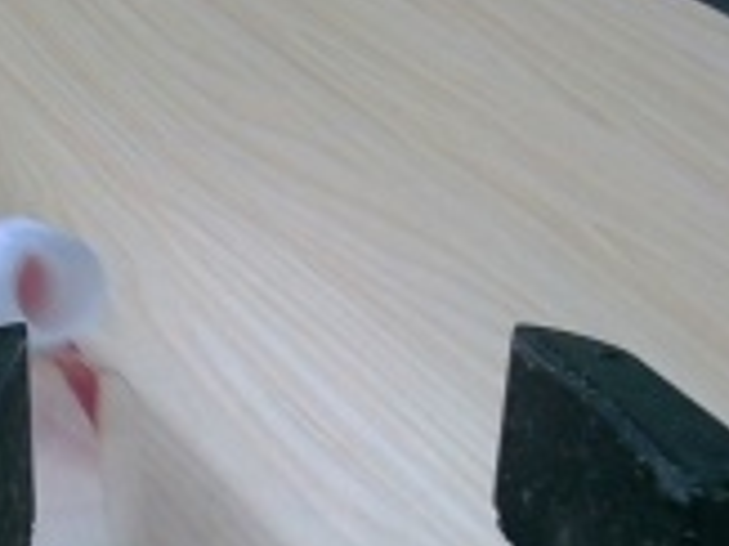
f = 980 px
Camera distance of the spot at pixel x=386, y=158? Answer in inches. approx. 17.6 inches
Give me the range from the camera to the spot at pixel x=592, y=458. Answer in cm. approx. 8.6 centimeters
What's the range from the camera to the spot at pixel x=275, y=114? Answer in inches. approx. 18.1 inches
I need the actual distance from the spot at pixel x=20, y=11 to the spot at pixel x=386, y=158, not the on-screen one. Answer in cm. approx. 21.4 centimeters
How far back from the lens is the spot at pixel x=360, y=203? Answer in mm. approx. 427 millimeters
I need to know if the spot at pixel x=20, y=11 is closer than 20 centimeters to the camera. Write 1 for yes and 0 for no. 0
